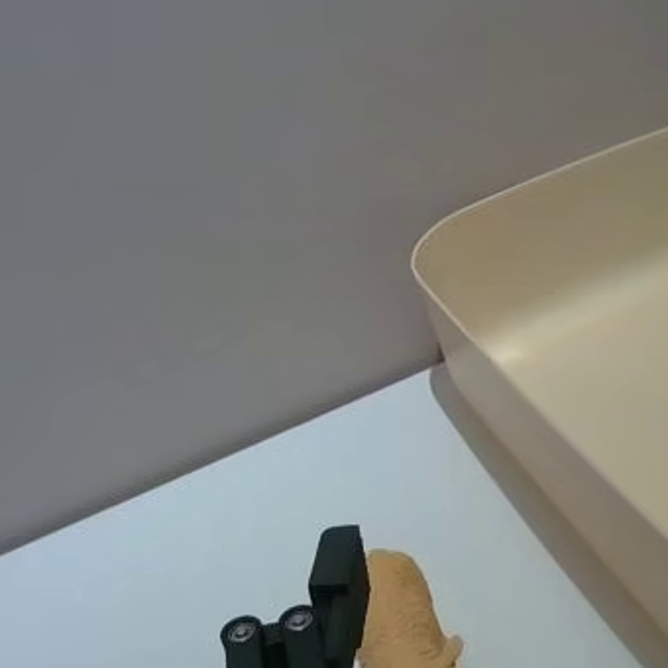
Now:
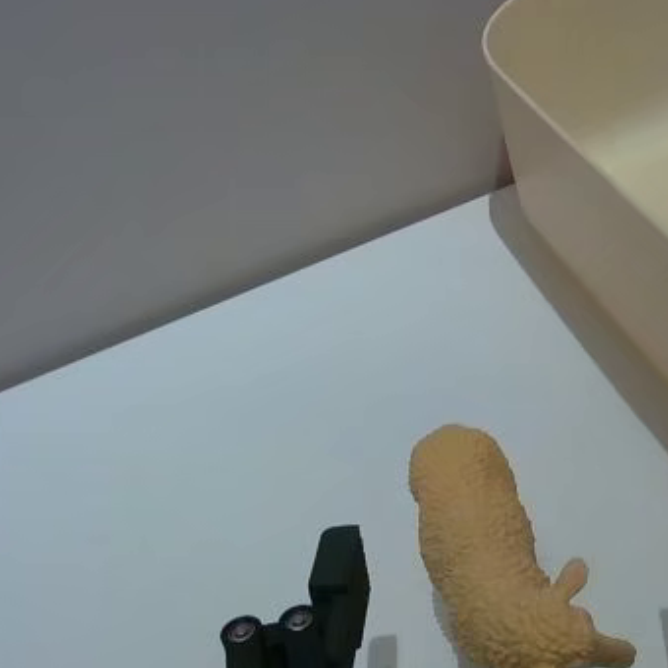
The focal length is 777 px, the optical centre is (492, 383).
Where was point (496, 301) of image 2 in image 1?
[430, 456]
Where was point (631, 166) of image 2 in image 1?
[539, 343]
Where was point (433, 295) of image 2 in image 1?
[380, 454]
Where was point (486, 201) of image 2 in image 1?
[427, 374]
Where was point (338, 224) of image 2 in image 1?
[304, 400]
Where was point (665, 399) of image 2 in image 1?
[561, 528]
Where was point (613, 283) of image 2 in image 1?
[512, 438]
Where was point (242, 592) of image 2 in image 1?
out of view
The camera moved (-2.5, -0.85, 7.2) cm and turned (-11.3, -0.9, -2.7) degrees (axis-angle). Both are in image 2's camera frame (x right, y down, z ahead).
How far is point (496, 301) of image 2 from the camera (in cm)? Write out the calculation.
In image 1: (430, 456)
Lens distortion: small
Without the rotation = (430, 456) rotated by (11.3, 0.9, 2.7) degrees = (442, 300)
Shift in x = 442 - 496 = -54 px
Pixels from centre = 442 - 492 = -50 px
Depth = (focal length * move right - pixels from centre * move ahead) / shift = (777 * (-2.5) - (-50) * 7.2) / (-54) = (-1942.5 - (-360)) / (-54) = -1582.5 / (-54) = 29.3 cm
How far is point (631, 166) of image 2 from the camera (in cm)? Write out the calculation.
In image 1: (539, 343)
Lens distortion: small
Without the rotation = (539, 343) rotated by (11.3, 0.9, 2.7) degrees = (558, 188)
Shift in x = 558 - 631 = -73 px
Pixels from centre = 558 - 492 = 66 px
Depth = (focal length * move right - pixels from centre * move ahead) / shift = (777 * (-2.5) - 66 * 7.2) / (-73) = (-1942.5 - 475.2) / (-73) = -2417.7 / (-73) = 33.1 cm
